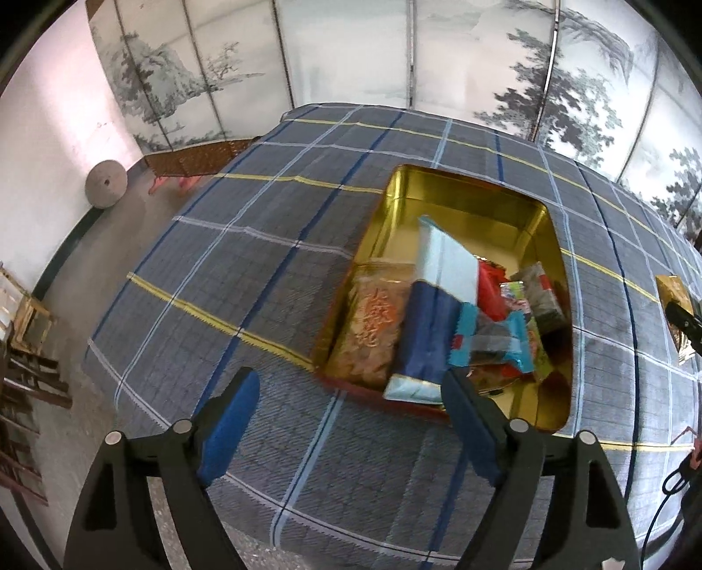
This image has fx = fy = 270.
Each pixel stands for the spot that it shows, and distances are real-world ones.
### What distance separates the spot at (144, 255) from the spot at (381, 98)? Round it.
39 inches

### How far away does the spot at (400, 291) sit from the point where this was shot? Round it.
7 inches

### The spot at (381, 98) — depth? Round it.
33 inches

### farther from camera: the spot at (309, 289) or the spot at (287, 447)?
the spot at (309, 289)

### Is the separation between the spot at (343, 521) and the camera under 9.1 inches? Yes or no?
yes

